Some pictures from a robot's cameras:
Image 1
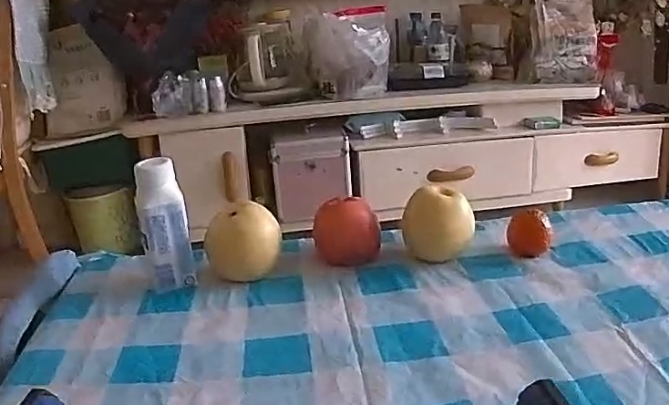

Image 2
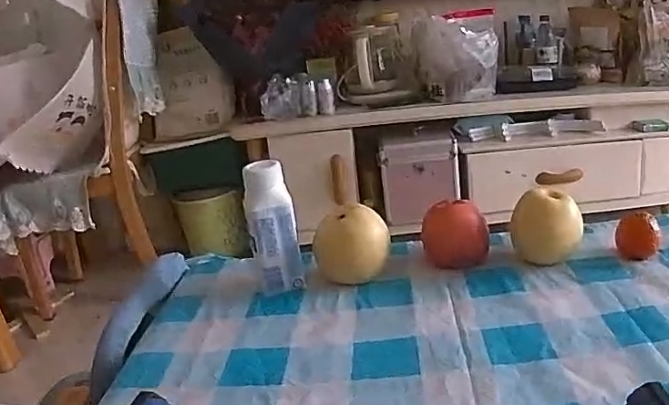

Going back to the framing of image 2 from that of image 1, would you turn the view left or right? left
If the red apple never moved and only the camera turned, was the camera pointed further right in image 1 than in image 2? yes
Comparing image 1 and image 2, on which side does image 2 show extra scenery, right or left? left
